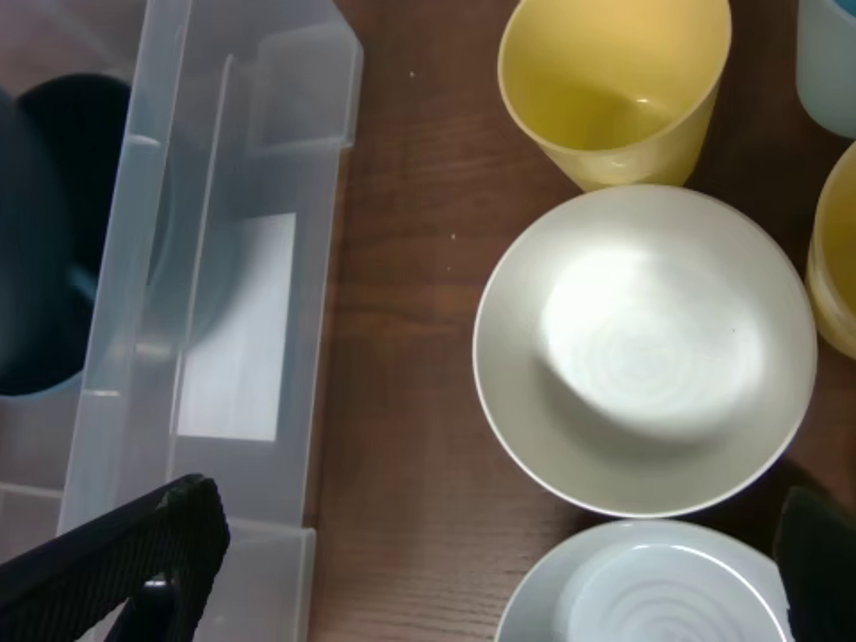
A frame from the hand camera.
If a curtain were drawn across the photo starting from the right edge, would the yellow cup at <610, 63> be hidden before the centre is? -> Yes
If you faced the camera, which of your ears, left or right, would be farther from the yellow cup? -> Right
A card covers exactly one half of the image, right or left. Which half must it be if the white bowl at <646, 327> is showing? -> Left
Suppose another picture is butted against this photo's right edge. Is the white bowl at <646, 327> nearer that shared border than the opposite edge? -> Yes
